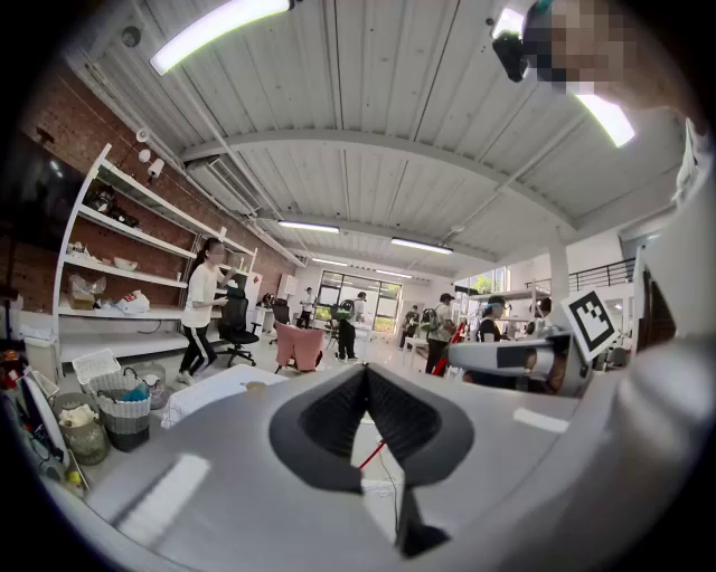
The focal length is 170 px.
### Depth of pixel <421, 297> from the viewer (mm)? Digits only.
5167

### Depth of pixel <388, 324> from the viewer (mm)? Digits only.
5021

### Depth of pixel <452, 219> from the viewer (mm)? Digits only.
2506

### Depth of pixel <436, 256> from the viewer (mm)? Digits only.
4131

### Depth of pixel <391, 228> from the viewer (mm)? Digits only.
3257

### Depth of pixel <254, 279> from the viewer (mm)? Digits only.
3343

